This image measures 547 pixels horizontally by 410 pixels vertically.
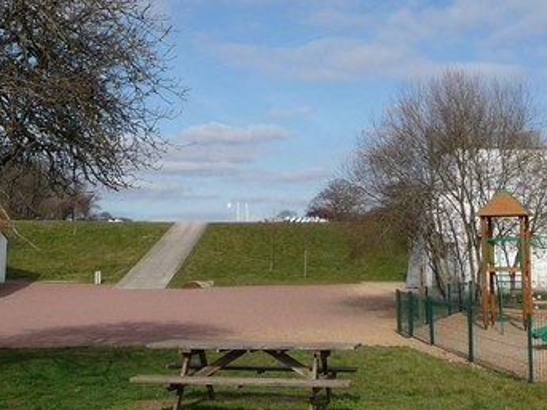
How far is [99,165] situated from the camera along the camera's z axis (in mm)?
9547

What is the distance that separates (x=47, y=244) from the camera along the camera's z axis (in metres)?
51.1

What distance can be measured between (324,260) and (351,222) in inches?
1100

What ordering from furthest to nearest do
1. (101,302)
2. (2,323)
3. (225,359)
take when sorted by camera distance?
(101,302) > (2,323) > (225,359)

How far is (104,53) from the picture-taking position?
9.17 metres

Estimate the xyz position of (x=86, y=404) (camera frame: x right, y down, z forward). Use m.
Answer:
(-2.14, 2.28, 9.08)

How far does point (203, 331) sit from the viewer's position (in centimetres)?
1900

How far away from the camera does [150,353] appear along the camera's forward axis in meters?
14.0

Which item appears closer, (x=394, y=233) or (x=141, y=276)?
(x=394, y=233)

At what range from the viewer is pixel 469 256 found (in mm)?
22883

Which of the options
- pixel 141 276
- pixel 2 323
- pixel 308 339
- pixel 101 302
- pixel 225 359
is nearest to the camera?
pixel 225 359

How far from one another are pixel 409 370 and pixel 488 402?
2969 mm

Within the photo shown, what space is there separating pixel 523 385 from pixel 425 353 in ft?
13.1

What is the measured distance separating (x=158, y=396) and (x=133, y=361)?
11.4ft

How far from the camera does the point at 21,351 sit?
14.5 metres

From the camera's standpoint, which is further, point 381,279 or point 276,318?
point 381,279

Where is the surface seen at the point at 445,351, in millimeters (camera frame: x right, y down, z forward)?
(3275, 2776, 14709)

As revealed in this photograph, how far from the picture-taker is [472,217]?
73.5 feet

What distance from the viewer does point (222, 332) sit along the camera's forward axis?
60.7ft

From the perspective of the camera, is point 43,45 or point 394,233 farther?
point 394,233

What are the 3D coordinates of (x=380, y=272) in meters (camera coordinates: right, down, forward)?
(6.73, 4.19, 48.51)

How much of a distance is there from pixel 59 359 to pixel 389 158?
12.1 metres

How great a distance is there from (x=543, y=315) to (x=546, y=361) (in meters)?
9.47
